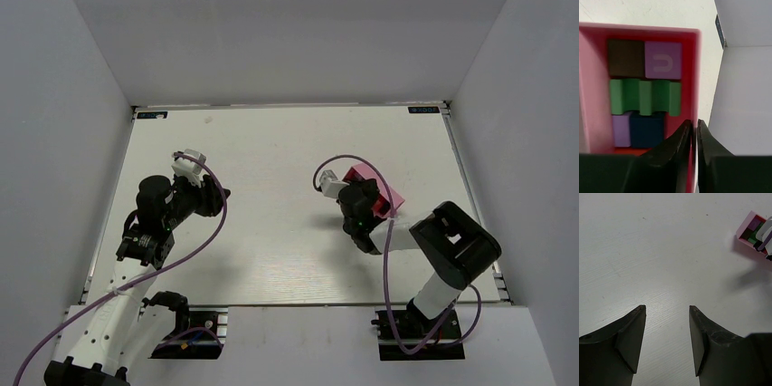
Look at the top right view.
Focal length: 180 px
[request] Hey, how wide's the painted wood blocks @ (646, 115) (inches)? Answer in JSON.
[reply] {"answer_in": 1.1}
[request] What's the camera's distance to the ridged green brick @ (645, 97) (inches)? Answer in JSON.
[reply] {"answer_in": 5.8}
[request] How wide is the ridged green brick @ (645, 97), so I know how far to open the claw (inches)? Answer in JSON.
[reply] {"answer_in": 1.1}
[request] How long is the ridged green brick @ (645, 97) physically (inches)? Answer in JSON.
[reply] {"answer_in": 2.2}
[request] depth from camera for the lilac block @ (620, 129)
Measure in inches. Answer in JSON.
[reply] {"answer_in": 5.9}
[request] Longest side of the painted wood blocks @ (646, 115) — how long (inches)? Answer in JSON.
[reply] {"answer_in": 2.1}
